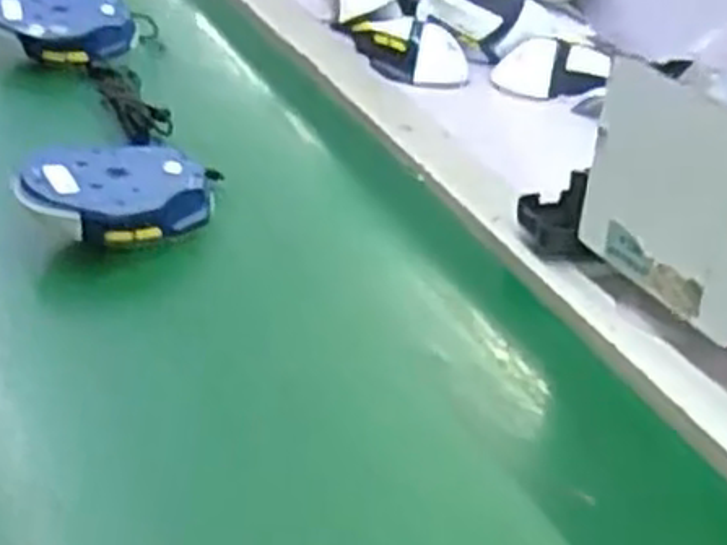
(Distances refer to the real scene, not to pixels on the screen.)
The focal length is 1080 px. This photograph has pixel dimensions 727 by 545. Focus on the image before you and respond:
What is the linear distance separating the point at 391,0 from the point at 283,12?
0.190m

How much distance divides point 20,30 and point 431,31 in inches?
13.72

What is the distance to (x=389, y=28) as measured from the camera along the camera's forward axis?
96.7cm

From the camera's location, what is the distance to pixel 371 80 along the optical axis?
37.64 inches

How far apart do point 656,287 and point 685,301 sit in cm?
1.9

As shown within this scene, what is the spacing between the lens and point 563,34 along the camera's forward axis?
95.2 cm

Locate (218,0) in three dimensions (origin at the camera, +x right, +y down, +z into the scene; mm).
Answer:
(-154, -290, 1163)

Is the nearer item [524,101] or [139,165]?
[139,165]

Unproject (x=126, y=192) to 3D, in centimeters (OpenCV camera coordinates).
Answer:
(-14.5, -4.9, 66.9)

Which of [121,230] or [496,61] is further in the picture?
[496,61]

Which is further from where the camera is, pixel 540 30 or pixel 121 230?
pixel 540 30

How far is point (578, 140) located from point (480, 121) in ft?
0.278

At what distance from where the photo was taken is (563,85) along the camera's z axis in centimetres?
92.3

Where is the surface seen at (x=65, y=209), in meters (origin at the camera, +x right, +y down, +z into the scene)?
(-0.176, -0.038, 0.648)

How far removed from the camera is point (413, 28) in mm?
959

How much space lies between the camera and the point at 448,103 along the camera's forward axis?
93.5 centimetres

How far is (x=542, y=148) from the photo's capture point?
0.875m

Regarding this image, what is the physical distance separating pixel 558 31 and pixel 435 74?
117 millimetres

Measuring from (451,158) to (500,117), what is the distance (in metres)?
0.096

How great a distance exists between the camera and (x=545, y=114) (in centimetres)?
91.0

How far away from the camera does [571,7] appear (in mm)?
1026
